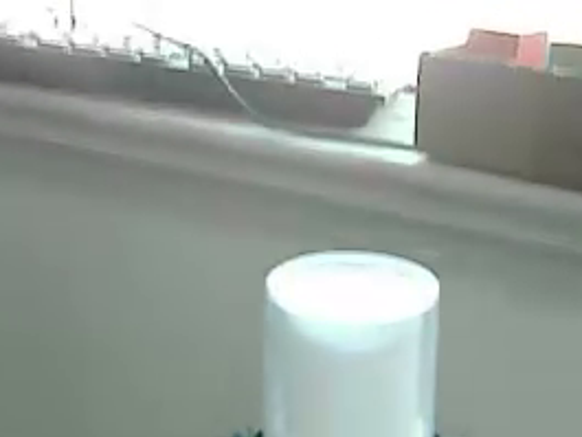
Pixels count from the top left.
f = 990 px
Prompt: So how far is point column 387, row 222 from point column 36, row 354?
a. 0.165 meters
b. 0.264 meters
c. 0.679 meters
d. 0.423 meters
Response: b. 0.264 meters

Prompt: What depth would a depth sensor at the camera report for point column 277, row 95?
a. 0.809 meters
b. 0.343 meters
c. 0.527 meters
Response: c. 0.527 meters

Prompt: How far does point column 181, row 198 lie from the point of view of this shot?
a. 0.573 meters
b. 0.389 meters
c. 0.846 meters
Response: a. 0.573 meters

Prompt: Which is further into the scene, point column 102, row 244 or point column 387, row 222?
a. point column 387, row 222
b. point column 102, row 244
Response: b. point column 102, row 244

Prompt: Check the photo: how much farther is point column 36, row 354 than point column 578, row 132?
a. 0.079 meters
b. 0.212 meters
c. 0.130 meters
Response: b. 0.212 meters

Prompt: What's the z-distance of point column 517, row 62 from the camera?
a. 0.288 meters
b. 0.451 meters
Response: b. 0.451 meters

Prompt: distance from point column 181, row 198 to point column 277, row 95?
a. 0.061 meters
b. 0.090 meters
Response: b. 0.090 meters

